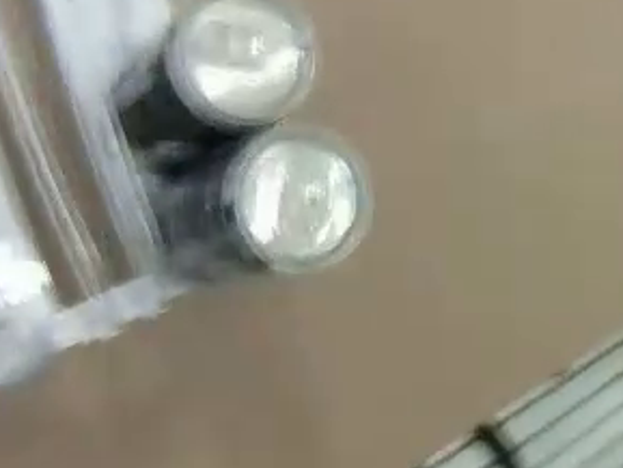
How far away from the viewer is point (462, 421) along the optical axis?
18.89 inches

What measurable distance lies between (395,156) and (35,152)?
21.2 centimetres

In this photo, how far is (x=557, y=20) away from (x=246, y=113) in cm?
35.0

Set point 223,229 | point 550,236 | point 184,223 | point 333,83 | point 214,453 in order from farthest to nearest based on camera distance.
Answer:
point 550,236 → point 333,83 → point 214,453 → point 184,223 → point 223,229

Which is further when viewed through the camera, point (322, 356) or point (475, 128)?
point (475, 128)

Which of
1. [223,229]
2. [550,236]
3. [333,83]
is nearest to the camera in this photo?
[223,229]

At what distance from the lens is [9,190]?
0.374 meters

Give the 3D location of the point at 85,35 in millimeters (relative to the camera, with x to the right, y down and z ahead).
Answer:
(-122, -105, 395)

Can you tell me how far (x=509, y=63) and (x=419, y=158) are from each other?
0.106 metres

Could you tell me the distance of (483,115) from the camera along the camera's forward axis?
1.660 feet

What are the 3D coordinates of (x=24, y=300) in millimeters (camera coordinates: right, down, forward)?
(-142, 30, 369)

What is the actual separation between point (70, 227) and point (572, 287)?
1.113ft

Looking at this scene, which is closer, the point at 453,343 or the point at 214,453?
the point at 214,453

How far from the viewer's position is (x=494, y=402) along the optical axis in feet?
1.613

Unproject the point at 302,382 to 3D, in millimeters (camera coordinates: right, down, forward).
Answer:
(-6, 84, 437)

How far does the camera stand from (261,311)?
43.0 centimetres

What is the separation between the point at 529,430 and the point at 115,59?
48.8cm

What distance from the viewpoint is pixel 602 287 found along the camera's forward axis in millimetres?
540

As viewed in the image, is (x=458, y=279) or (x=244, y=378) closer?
(x=244, y=378)

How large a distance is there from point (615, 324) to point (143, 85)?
397 mm

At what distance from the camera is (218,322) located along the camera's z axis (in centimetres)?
42.0

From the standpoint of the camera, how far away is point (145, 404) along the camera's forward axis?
1.309 ft

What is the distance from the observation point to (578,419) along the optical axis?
0.697m
